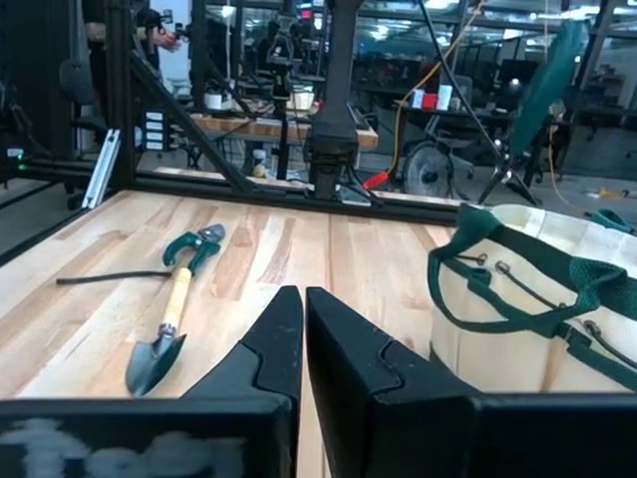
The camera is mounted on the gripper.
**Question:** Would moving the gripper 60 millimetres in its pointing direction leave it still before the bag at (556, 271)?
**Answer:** yes

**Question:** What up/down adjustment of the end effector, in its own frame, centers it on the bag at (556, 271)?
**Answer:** 53 millimetres down

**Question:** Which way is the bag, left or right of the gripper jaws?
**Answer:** right

